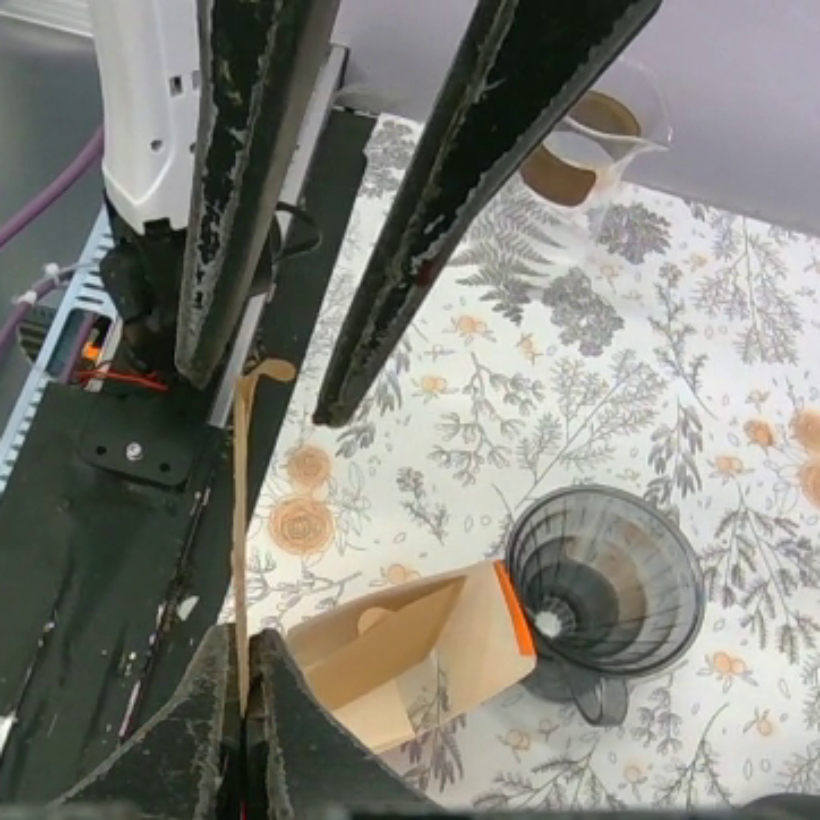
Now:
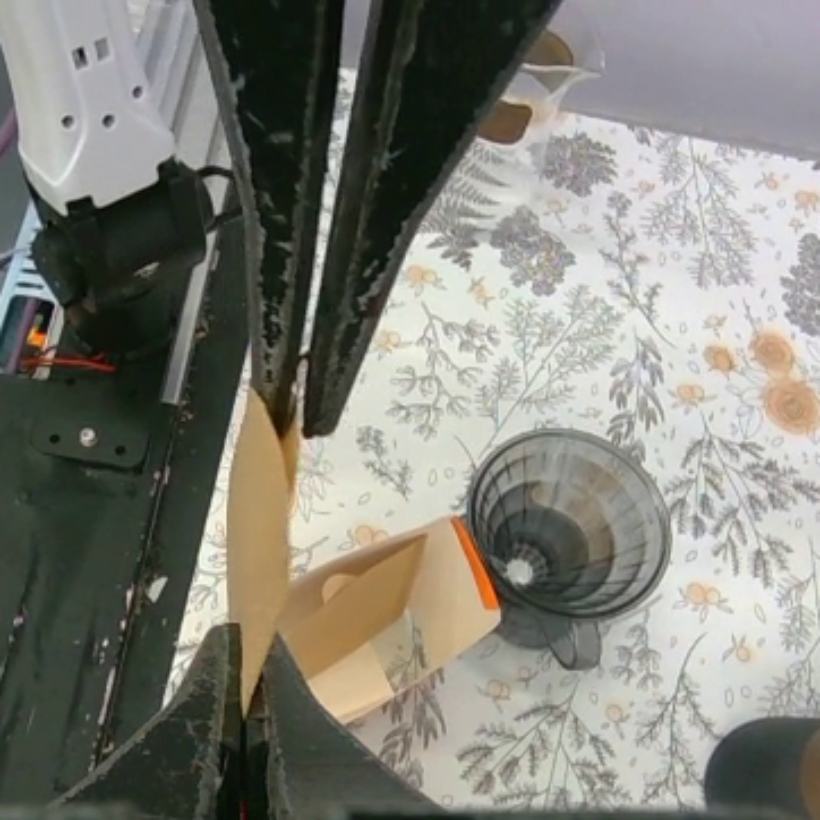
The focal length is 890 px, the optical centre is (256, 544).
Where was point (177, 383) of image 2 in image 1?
[225, 408]
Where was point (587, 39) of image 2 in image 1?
[656, 115]
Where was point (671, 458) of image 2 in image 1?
[705, 527]
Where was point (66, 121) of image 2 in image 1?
[155, 144]
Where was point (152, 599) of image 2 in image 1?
[182, 617]
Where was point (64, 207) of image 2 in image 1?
[142, 226]
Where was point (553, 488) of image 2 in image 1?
[589, 544]
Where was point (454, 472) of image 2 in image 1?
[490, 520]
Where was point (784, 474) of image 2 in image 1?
[817, 553]
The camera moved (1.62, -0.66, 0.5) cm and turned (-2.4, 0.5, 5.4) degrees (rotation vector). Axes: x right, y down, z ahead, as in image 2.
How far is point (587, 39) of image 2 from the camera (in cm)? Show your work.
Match in image 1: (656, 115)
Lens distortion: small
With the camera's turn undone = (656, 115) rotated by (2.4, -0.5, -5.4) degrees = (611, 33)
Shift in x = 611 - 587 = 24 px
Pixels from centre = 611 - 256 = 355 px
Depth = (focal length × move right - pixels from centre × move ahead) / shift = (890 × 1.62 - 355 × 0.5) / 24 = (1441.8 - 177.5) / 24 = 1264.3 / 24 = 52.7 cm
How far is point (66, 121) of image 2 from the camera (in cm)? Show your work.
Match in image 1: (155, 144)
Lens distortion: small
With the camera's turn undone = (155, 144) rotated by (2.4, -0.5, -5.4) degrees = (105, 110)
Shift in x = 105 - 66 = 39 px
Pixels from centre = 105 - 256 = -151 px
Depth = (focal length × move right - pixels from centre × move ahead) / shift = (890 × 1.62 - (-151) × 0.5) / 39 = (1441.8 - (-75.5)) / 39 = 1517.3 / 39 = 38.9 cm
